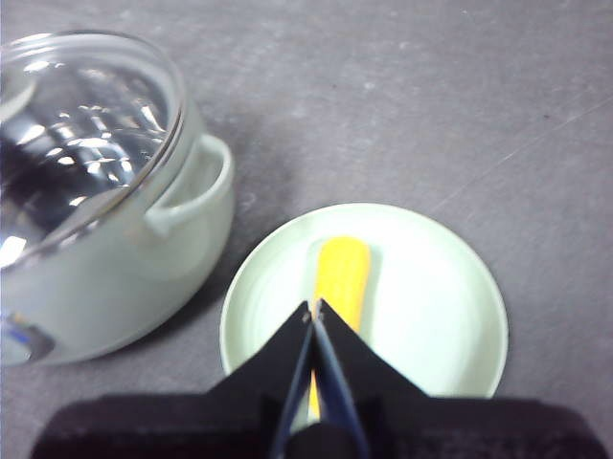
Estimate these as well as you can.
Q1. In terms of depth, which comes first from the camera: the corn at [340, 277] or point [365, 76]?
A1. The corn at [340, 277], I think.

Q2. Is point [162, 324] at a shallower depth than point [76, 356]?
A2. nope

Q3. How far away does the plate at [431, 307] sit from the point where this was shot?
A3. About 32.7 centimetres from the camera.

Q4. Based on this photo, what's the distance between point [558, 191] and the plate at [431, 307]?
A4. About 16.4 centimetres.

Q5. Is the gap between the camera and point [513, 367] smaller than 40 centimetres?
A5. yep

Q6. What distance is point [580, 294] from the camera at?
A6. The depth is 32.5 centimetres.

